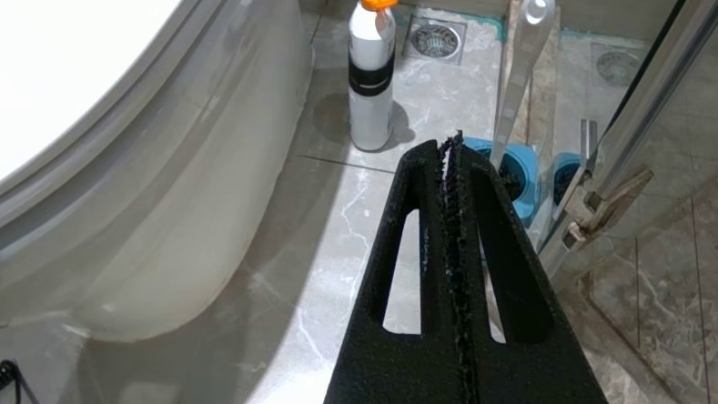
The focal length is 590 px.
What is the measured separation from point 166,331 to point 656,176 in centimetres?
53.4

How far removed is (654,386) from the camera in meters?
0.61

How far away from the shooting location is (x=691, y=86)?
0.32m

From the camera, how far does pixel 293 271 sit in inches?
28.10

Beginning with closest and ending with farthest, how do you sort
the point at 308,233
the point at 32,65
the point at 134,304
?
the point at 32,65 < the point at 134,304 < the point at 308,233

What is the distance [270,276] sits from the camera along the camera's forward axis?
2.330 ft

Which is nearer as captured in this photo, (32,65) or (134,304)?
(32,65)

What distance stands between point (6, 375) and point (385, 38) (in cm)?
55.2

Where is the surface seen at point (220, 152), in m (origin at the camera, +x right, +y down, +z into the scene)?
(-0.143, -0.051, 0.602)

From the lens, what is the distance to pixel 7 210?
0.32 metres

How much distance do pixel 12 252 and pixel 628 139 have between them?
14.85 inches

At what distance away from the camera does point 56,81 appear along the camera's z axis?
354mm

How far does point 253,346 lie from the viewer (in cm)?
67.0

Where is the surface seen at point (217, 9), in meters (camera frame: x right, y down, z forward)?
(-0.101, -0.136, 0.412)

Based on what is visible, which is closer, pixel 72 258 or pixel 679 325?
pixel 72 258

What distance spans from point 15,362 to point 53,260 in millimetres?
368

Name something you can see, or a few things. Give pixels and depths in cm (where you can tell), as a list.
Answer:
- floor drain (436, 35): 92.6 cm
- brush handle (523, 72)

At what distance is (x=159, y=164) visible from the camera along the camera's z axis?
1.337ft
